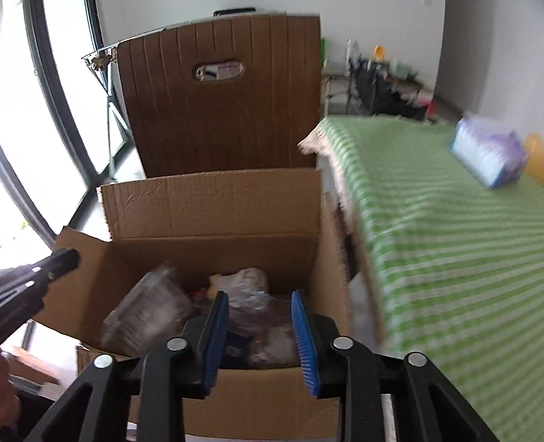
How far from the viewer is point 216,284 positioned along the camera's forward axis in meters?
0.348

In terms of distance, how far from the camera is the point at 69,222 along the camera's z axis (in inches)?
47.52

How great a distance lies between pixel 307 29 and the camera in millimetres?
354

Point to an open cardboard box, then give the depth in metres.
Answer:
(214, 207), 0.294 metres

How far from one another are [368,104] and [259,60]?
3.902 ft

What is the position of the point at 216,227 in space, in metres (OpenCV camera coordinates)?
(-0.068, 0.008, 0.301)

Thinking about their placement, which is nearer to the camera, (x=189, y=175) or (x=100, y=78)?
(x=189, y=175)

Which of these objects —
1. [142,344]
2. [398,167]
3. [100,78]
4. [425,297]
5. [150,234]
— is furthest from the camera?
[100,78]

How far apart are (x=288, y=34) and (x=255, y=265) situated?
41.0cm

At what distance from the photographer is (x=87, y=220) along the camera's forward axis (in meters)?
1.316

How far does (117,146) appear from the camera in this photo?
1771 millimetres

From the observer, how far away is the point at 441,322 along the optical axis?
0.457 ft

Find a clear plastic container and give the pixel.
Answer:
(150, 312)

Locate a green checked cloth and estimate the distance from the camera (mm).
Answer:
(465, 240), 188 mm

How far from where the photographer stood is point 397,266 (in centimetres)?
17.5

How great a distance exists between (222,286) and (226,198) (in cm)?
13.1

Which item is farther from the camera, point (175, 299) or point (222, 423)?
point (175, 299)

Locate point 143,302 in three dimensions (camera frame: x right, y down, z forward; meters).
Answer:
(-0.147, 0.092, 0.247)

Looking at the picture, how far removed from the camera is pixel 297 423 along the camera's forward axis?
0.582 ft

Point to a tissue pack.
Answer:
(489, 155)

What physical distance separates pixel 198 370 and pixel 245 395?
0.166m
